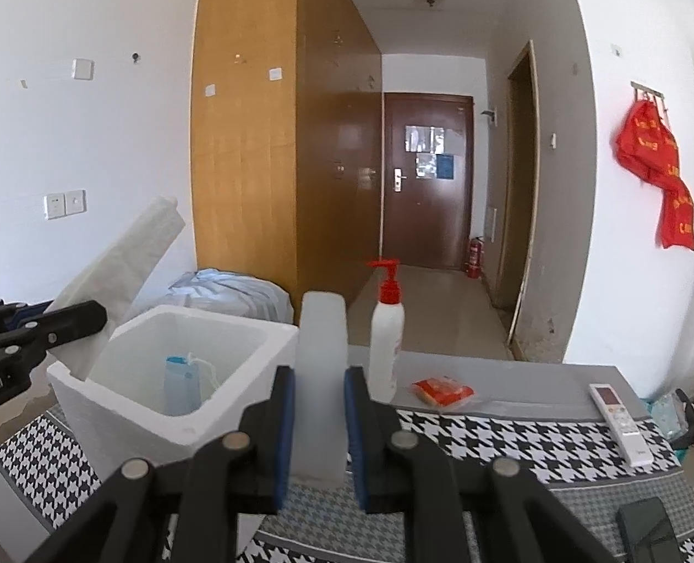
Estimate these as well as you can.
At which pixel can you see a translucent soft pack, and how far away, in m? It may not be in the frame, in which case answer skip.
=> column 322, row 387, 0.119 m
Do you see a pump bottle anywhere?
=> yes
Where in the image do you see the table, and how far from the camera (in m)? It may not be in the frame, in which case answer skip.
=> column 510, row 436, 0.365 m
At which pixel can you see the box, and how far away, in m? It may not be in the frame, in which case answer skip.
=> column 186, row 426, 0.169 m
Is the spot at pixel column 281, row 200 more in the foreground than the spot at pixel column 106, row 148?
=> no
